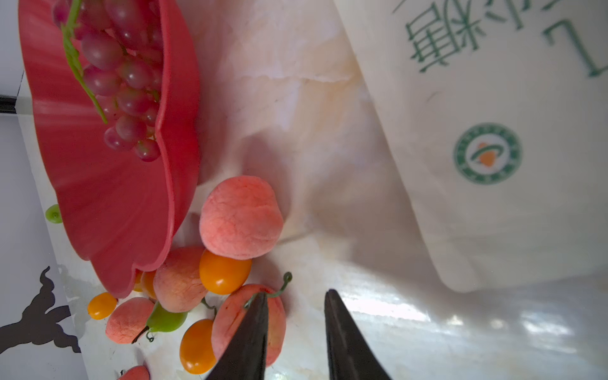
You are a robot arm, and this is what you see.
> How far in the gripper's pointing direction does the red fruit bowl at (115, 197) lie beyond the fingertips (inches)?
About 5.0 inches, forward only.
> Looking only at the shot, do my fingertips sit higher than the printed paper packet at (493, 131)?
No.
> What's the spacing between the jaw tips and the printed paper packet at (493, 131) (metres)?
roughly 0.094 metres
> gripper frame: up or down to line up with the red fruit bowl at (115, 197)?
Shift down.
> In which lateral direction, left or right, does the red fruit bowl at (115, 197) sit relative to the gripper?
The answer is left.
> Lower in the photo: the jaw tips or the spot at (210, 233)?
In the photo, the jaw tips appear lower than the spot at (210, 233).
